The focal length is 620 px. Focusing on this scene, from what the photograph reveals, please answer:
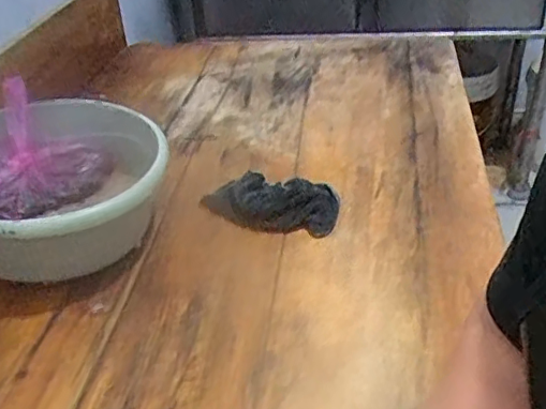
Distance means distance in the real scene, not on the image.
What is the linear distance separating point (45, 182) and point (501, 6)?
1.459m

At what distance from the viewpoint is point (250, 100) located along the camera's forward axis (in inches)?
54.09

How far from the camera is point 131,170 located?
1.017m

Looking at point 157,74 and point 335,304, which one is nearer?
point 335,304

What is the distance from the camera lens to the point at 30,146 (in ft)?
3.308

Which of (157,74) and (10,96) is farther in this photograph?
(157,74)

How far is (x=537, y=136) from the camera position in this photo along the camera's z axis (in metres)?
2.187

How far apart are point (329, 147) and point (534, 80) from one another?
1.368 m

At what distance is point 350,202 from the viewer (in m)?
1.002

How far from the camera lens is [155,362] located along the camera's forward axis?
747mm

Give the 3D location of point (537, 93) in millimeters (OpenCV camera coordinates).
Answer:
(946, -396, 2213)

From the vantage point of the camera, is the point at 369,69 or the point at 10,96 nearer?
the point at 10,96

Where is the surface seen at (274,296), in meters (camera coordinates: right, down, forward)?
(0.001, 0.124, 0.837)

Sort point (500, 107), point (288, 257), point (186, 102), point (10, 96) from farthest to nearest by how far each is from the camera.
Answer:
point (500, 107) > point (186, 102) > point (10, 96) > point (288, 257)

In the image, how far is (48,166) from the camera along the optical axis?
3.204ft

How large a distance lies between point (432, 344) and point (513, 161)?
6.132 ft

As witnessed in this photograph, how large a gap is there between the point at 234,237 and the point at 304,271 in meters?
0.135

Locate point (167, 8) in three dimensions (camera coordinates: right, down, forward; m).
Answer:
(-0.375, -0.703, 2.214)

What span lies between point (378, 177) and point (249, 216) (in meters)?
0.262

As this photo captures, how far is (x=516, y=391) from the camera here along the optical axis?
318 millimetres

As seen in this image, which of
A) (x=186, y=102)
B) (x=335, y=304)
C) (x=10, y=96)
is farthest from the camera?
(x=186, y=102)

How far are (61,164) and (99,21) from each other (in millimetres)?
753

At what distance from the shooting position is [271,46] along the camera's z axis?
1674mm
